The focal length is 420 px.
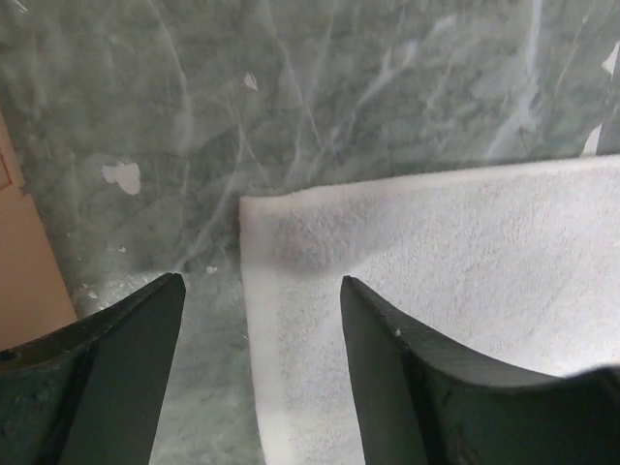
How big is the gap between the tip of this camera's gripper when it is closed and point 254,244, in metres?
0.02

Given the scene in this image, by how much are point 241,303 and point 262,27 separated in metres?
0.10

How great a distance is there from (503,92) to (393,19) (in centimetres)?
5.0

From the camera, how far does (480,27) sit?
0.15 metres

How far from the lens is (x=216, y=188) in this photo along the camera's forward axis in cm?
14.7

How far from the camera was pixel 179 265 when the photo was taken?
0.509ft

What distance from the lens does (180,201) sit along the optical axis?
0.479 feet

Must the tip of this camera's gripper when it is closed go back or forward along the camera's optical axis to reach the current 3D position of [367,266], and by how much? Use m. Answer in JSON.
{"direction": "forward", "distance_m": 0.024}

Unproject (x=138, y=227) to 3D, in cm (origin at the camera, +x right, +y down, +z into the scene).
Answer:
(-6.2, -0.2, 14.6)

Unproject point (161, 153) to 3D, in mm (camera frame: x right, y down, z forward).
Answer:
(-51, -27, 138)

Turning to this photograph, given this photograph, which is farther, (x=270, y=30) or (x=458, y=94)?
(x=458, y=94)

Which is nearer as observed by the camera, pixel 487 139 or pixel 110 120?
pixel 110 120

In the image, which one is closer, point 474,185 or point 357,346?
point 357,346

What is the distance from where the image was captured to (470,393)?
0.05 meters

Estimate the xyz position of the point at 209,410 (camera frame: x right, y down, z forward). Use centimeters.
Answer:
(-4.5, 8.0, 18.4)

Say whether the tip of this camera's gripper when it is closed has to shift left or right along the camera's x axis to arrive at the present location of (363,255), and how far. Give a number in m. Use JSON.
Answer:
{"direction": "right", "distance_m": 0.039}

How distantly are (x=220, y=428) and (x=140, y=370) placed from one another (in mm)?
104

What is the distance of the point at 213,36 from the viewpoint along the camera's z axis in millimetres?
129

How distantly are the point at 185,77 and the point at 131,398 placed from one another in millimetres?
96

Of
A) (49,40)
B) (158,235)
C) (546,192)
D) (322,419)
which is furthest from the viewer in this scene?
(322,419)

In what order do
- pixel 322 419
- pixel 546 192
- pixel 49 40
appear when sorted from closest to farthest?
pixel 49 40 < pixel 546 192 < pixel 322 419

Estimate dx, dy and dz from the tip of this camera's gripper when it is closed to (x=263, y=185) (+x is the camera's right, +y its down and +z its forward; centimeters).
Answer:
(0.1, -3.5, 0.2)

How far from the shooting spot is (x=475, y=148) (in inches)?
6.40

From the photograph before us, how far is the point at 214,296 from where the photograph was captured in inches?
6.42

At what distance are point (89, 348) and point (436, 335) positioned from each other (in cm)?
7.4

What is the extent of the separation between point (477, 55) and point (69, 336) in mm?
152

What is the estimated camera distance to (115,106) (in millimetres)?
130
